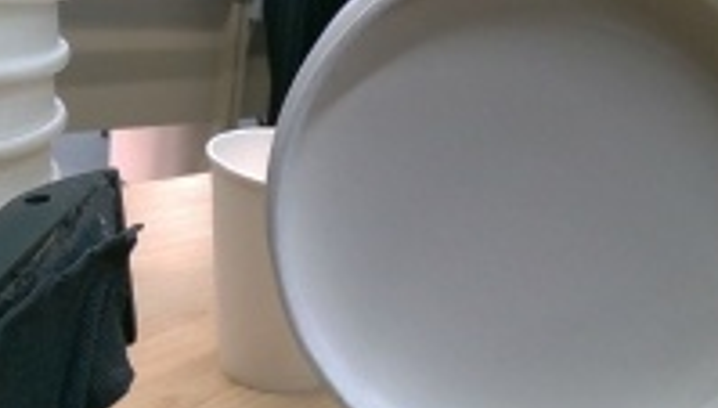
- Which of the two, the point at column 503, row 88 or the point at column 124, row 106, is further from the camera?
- The point at column 124, row 106.
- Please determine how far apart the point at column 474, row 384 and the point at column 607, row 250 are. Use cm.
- ~2.0 centimeters.
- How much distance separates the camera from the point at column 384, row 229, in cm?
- ~8.2 centimeters.
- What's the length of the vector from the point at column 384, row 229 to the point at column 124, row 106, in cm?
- ~190.4 centimeters.
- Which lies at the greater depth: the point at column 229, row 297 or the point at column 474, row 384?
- The point at column 229, row 297.
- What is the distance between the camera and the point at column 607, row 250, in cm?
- ~8.1 centimeters.
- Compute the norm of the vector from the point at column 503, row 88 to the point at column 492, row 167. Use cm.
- ~0.8 centimeters.
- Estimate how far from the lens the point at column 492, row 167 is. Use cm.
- ~8.0 centimeters.
